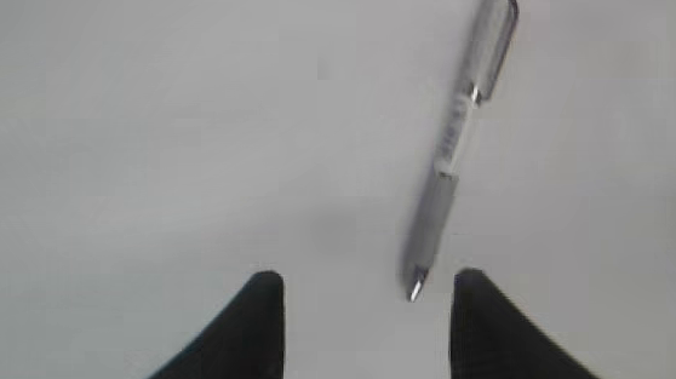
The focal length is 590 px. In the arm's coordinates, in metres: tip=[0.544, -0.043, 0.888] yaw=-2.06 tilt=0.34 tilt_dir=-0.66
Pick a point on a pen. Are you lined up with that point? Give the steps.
Pen: pixel (459, 128)
Where the gripper would land: (345, 225)
Offset right in the picture ≈ 0.046 m
Offset up in the picture ≈ 0.041 m
Picture right, in the arm's axes = (cos(yaw), sin(yaw)) = (cos(-2.06), sin(-2.06)) = (-0.470, -0.883)
Picture up, in the arm's axes = (-sin(yaw), cos(yaw)) = (0.883, -0.470)
Move = offset right × picture right + offset up × picture up = 0.046 × (-0.470, -0.883) + 0.041 × (0.883, -0.470) = (0.015, -0.060) m
New position = tip + move = (0.544, -0.043) + (0.015, -0.060) = (0.559, -0.103) m
Length of the move = √(0.015² + (-0.060)²) = 0.062 m
Lined up (within 0.02 m)? 0.062 ≥ 0.02, so no
